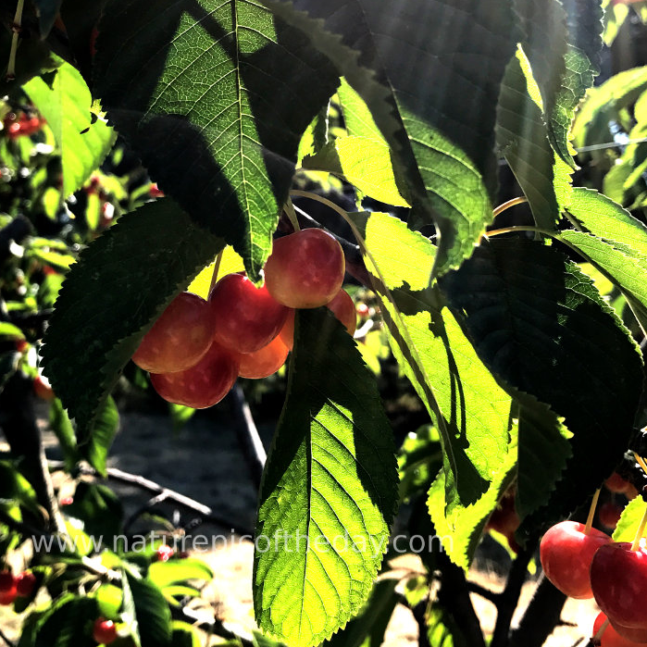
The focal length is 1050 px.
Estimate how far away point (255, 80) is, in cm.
21.5
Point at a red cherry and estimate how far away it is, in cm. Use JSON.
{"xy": [199, 380], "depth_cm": 28.8}
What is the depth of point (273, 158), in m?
0.21
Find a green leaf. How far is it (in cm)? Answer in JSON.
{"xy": [226, 71], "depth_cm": 21.6}
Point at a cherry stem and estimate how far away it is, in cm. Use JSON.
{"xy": [17, 29], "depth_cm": 26.5}
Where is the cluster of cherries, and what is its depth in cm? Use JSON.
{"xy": [244, 321], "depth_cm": 27.0}
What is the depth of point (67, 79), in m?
0.34
